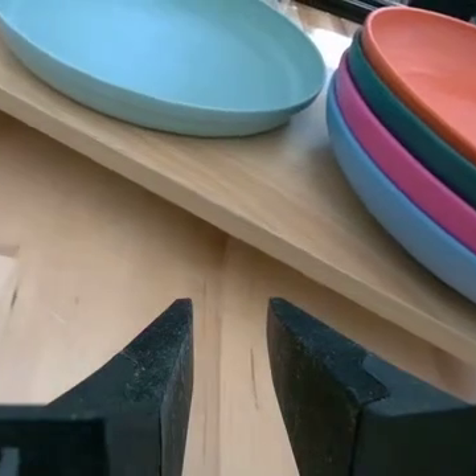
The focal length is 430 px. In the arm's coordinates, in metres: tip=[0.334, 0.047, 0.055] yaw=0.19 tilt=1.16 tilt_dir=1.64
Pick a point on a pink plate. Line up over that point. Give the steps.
Pink plate: at (471, 229)
Spot straight below the gripper: (170, 424)
Error right in the picture ≈ 0.075 m
Error up in the picture ≈ 0.035 m
Picture right, in the arm's axes = (cos(yaw), sin(yaw)) = (cos(0.19), sin(0.19)) = (0.982, 0.189)
Picture up, in the arm's axes = (-sin(yaw), cos(yaw)) = (-0.189, 0.982)
Move = error right * picture right + error up * picture up = 0.075 * (0.982, 0.189) + 0.035 * (-0.189, 0.982) = (0.067, 0.049) m
New position = tip + move = (0.334, 0.047) + (0.067, 0.049) = (0.401, 0.096) m
Length of the move = sqrt(0.067^2 + 0.049^2) = 0.083 m
Lined up before moving (within 0.02 m)? 0.083 >= 0.02, so no
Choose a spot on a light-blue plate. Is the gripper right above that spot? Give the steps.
Light-blue plate: at (204, 68)
Spot straight below the gripper: (170, 424)
Error right in the picture ≈ -0.003 m
Error up in the picture ≈ 0.185 m
Picture right, in the arm's axes = (cos(yaw), sin(yaw)) = (cos(0.19), sin(0.19)) = (0.982, 0.189)
Picture up, in the arm's axes = (-sin(yaw), cos(yaw)) = (-0.189, 0.982)
Move = error right * picture right + error up * picture up = -0.003 * (0.982, 0.189) + 0.185 * (-0.189, 0.982) = (-0.038, 0.181) m
New position = tip + move = (0.334, 0.047) + (-0.038, 0.181) = (0.296, 0.228) m
Length of the move = sqrt((-0.038)^2 + 0.181^2) = 0.185 m
Lined up (within 0.02 m)? 0.185 >= 0.02, so no
